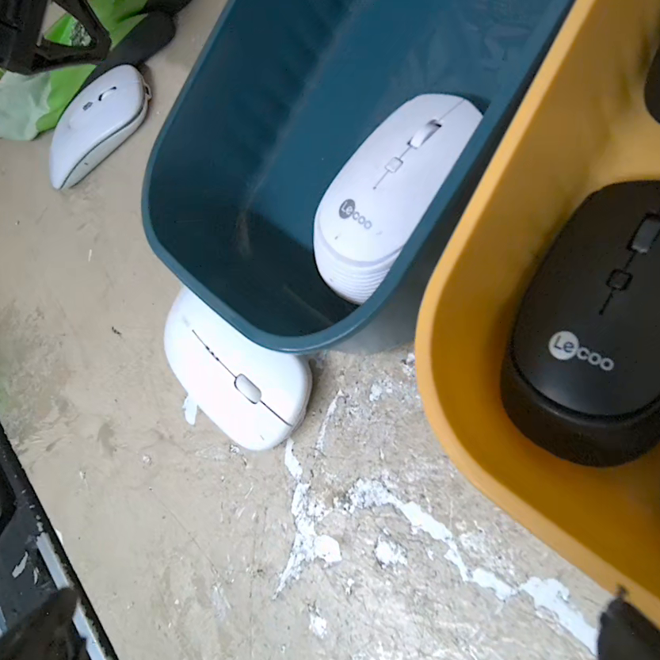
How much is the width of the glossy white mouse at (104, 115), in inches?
Close to 2.0 in.
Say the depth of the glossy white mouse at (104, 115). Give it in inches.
It's 15.5 in away.
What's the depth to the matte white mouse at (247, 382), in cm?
Close to 26.2 cm.
